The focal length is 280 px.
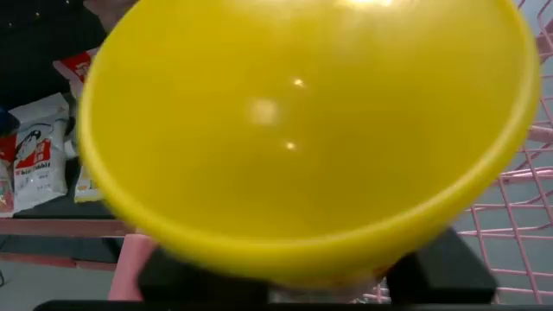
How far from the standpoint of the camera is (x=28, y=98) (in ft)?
2.255

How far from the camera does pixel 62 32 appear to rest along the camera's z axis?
0.491 meters

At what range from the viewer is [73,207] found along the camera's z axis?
49.3cm

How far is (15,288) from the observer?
3.642 feet

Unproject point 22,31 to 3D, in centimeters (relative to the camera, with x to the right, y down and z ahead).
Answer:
(-44.4, -22.0, 49.9)

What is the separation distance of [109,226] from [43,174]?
0.580ft

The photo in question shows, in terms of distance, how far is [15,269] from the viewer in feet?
3.777

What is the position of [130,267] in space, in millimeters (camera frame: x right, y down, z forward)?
(-73, 56, 143)

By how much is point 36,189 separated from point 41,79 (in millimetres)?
261

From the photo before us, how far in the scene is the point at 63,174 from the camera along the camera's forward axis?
52.2 centimetres

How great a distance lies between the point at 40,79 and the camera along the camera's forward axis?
0.616m

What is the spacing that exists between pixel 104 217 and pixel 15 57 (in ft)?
1.295

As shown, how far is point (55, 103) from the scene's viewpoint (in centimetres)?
55.7

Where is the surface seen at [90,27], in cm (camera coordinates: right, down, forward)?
(-31.1, -21.7, 47.5)

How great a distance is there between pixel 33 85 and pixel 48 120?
15.7 centimetres

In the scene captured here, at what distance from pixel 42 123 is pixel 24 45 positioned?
5.73 inches

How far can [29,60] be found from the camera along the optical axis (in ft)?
1.851
